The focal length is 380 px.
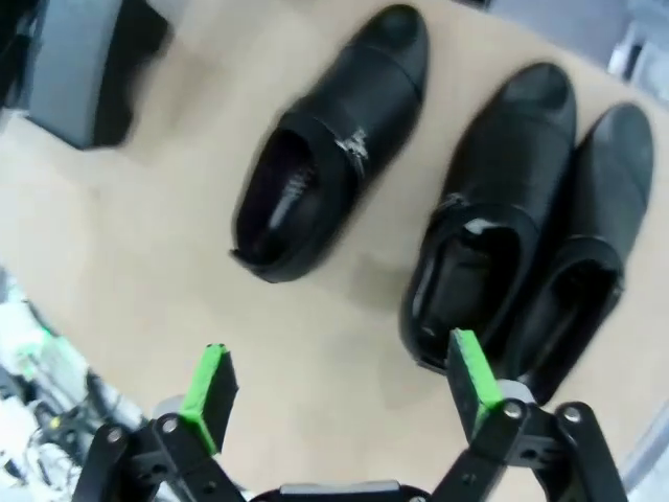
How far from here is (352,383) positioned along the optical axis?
35.7cm

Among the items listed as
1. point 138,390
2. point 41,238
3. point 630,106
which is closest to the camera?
point 630,106

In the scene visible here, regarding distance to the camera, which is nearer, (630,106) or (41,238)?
(630,106)

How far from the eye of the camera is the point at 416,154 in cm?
32.4

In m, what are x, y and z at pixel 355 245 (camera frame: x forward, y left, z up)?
(0.345, -0.019, 0.013)

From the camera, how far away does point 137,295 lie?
42.3 centimetres

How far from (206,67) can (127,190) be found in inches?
7.02

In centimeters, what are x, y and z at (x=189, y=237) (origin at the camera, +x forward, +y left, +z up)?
(39.4, 15.9, 2.4)

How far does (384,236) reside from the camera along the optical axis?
13.29 inches

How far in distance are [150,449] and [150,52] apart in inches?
17.85

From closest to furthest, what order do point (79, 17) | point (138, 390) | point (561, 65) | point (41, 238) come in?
point (561, 65) → point (79, 17) → point (138, 390) → point (41, 238)

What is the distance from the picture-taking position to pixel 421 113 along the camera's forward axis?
12.55 inches

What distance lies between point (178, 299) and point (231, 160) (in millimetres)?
167

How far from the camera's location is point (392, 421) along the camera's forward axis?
350mm

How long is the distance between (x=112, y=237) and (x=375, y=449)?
15.87 inches

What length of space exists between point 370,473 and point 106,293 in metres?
0.397

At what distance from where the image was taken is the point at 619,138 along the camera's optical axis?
0.241 meters

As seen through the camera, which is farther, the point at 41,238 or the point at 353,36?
the point at 41,238

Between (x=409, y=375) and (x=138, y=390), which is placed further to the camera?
(x=138, y=390)

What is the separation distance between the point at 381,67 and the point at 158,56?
0.297 meters

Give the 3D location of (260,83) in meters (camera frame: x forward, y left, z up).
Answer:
(0.358, 0.077, 0.183)

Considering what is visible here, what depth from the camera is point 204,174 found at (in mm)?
383

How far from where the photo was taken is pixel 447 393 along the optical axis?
33.3cm
